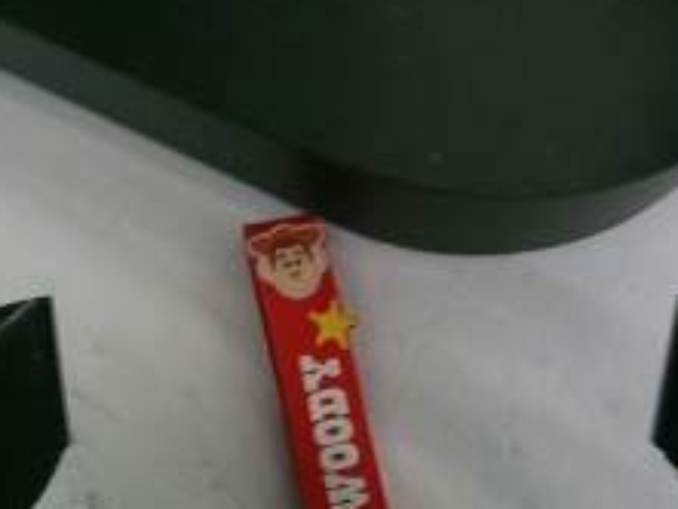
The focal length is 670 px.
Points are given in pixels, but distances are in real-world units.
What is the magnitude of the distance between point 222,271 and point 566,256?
0.08 m

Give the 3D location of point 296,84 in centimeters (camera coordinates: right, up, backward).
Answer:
(-1.2, 4.4, -17.7)

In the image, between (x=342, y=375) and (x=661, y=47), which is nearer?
(x=342, y=375)

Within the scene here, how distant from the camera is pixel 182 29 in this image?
18.4 cm

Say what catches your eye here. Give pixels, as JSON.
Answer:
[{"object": "black oval tray", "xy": [498, 191]}]

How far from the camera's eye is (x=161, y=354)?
0.15 m

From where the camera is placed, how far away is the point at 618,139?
0.17m

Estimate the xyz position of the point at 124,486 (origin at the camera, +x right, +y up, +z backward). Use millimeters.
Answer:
(-47, -51, -139)

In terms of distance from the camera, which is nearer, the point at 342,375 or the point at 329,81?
the point at 342,375

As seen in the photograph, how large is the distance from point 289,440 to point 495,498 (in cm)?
4.6

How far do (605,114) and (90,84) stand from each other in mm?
127

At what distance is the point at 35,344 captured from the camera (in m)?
0.09

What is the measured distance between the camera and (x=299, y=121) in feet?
0.57

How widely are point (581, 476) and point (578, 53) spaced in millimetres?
107

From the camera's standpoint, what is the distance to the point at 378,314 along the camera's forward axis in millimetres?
155

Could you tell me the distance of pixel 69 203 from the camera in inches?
6.49

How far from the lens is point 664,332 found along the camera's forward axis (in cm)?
15.5

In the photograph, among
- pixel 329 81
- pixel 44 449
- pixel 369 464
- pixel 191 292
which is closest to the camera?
pixel 44 449
